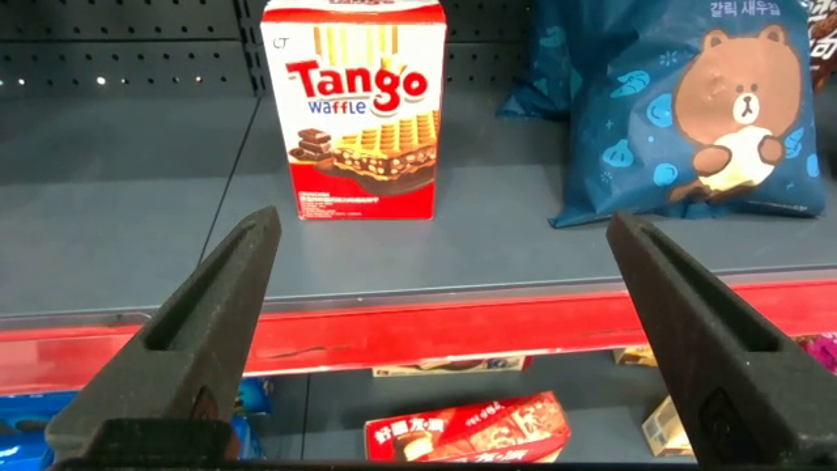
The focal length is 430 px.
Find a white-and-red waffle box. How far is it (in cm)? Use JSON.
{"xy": [353, 111], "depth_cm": 25.7}
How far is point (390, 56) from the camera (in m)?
0.235
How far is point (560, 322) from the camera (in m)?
0.278
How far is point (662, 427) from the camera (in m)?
0.618
